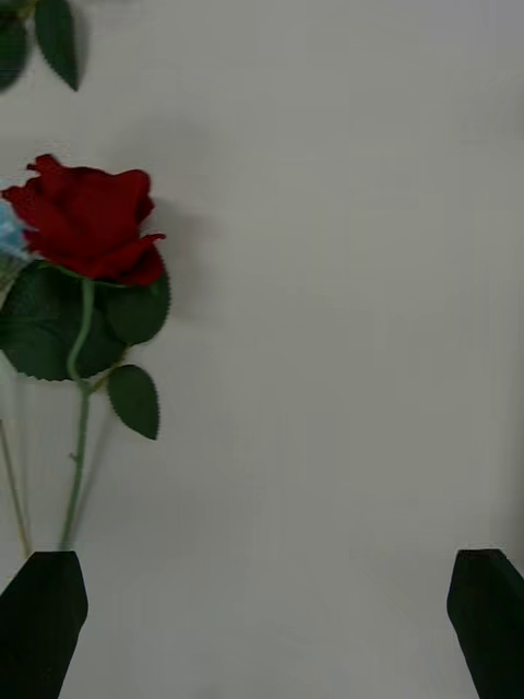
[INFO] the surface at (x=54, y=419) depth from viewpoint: 33.3 cm.
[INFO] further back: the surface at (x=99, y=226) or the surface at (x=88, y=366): The surface at (x=88, y=366).
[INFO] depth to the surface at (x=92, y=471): 33.4 cm.
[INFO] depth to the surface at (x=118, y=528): 33.7 cm.
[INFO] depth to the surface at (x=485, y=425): 26.7 cm.
